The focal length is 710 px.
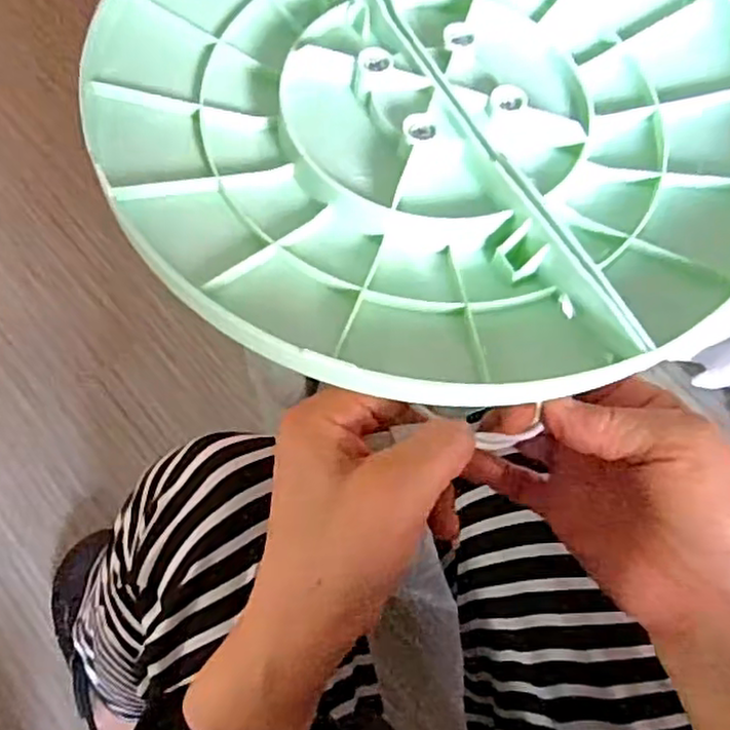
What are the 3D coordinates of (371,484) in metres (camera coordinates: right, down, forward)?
(0.002, 0.041, 0.244)

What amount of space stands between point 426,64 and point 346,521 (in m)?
0.156

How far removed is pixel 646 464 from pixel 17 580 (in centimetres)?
74.6

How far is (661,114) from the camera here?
25.7cm

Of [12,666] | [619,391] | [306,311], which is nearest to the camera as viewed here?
[306,311]

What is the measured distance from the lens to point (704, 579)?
25.6 cm

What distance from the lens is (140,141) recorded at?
0.749 ft

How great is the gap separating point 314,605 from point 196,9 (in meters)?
0.214

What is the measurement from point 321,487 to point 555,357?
0.091 meters

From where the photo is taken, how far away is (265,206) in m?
0.232

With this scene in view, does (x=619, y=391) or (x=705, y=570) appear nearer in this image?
(x=705, y=570)

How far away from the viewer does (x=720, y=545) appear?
0.835 feet

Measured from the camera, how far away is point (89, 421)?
0.875 metres

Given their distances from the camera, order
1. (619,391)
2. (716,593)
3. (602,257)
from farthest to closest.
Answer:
(619,391) > (716,593) > (602,257)

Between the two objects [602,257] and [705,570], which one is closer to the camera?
[602,257]

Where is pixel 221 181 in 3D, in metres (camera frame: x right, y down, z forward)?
(-0.047, -0.059, 0.229)

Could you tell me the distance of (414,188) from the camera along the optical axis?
22.9 centimetres

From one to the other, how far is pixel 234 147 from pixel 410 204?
0.064 meters

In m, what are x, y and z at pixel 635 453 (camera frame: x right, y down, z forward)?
(0.099, 0.033, 0.265)

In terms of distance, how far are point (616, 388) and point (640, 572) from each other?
0.074 metres

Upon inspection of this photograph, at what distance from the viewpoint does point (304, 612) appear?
236mm

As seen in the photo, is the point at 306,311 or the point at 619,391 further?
the point at 619,391

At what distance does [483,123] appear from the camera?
240 millimetres
